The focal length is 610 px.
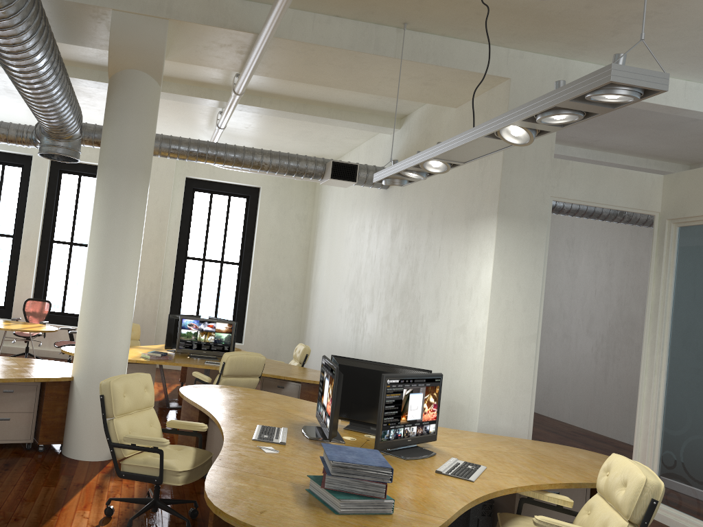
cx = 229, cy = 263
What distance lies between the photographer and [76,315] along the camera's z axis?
12.4 m

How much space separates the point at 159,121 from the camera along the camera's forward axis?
10.3m

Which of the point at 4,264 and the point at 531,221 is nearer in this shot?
the point at 531,221

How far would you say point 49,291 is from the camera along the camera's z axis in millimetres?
18331

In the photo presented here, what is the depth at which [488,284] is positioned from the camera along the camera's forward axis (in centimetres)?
600

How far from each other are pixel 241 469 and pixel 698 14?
5.24 m

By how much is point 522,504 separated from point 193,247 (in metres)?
16.8

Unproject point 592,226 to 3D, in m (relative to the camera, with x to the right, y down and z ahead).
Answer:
(6.70, -0.69, 11.24)

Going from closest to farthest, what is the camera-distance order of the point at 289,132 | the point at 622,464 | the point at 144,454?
1. the point at 622,464
2. the point at 144,454
3. the point at 289,132

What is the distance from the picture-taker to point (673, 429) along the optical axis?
588cm

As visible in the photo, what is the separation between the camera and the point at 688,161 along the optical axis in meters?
9.14

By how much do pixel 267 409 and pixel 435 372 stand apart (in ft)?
8.29

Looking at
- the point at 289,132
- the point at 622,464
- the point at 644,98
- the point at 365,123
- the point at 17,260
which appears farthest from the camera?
the point at 17,260

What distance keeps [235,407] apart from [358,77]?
3.71 metres

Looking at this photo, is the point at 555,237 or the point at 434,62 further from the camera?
the point at 555,237

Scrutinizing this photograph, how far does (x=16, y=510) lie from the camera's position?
431 centimetres

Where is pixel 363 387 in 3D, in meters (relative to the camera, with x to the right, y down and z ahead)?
(1.06, 0.99, 4.85)

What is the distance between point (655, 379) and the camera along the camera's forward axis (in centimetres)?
609

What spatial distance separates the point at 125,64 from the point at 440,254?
160 inches

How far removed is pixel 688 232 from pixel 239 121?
6.10 metres

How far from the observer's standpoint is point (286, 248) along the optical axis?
12.8 m

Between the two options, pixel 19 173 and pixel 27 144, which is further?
pixel 19 173

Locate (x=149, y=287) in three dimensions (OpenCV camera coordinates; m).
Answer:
(-1.60, 0.48, 12.11)
